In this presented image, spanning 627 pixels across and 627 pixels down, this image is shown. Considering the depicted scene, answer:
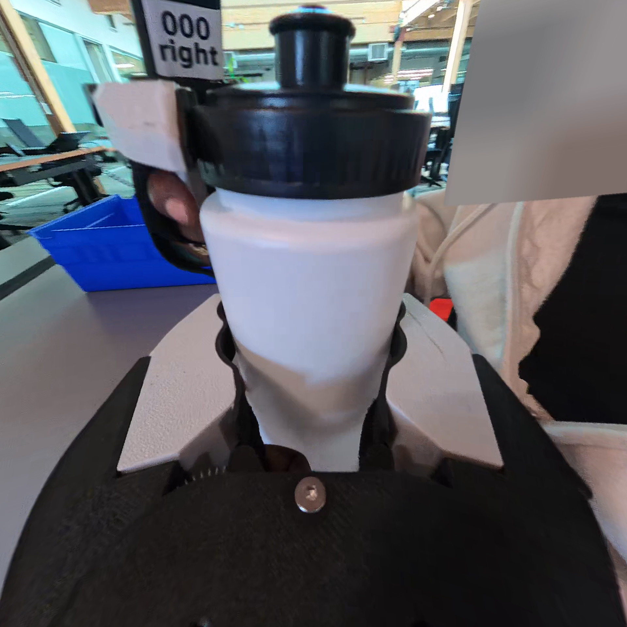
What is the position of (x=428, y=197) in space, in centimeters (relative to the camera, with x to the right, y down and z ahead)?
(11.3, -11.4, 25.8)

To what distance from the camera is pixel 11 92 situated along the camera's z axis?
152.83 inches

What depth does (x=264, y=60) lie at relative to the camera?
4995 millimetres

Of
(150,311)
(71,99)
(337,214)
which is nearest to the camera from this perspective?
(337,214)

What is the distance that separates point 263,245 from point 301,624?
66 mm

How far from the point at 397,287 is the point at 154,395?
0.254ft

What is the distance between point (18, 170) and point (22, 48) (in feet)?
8.743

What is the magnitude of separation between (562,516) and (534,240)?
154 mm

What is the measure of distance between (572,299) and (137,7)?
272 millimetres

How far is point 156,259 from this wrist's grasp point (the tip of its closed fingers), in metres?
0.337

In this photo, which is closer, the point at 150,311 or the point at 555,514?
the point at 555,514

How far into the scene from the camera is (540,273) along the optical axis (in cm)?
15.2

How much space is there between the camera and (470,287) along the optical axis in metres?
0.193

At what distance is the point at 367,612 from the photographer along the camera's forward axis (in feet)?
0.122

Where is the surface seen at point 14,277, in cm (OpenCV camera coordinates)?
(-54.3, -6.5, 47.7)

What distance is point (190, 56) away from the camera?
0.495 ft

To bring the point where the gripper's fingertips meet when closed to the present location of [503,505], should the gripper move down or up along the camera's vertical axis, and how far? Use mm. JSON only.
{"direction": "down", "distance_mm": 47}

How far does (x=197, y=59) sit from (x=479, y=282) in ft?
0.743

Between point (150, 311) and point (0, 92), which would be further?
point (0, 92)

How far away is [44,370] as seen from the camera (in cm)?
28.7

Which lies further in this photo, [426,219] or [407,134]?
[426,219]

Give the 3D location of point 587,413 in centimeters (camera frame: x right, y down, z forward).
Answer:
(14.3, 5.2, 13.7)

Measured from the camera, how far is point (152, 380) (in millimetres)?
78

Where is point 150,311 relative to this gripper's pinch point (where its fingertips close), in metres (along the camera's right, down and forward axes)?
(-0.228, 0.006, 0.225)

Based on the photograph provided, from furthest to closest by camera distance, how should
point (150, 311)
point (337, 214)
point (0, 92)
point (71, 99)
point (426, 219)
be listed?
point (71, 99), point (0, 92), point (150, 311), point (426, 219), point (337, 214)

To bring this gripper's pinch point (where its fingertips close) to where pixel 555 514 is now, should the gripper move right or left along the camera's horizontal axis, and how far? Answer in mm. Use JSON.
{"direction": "right", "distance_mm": 47}

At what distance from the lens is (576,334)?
14.4 cm
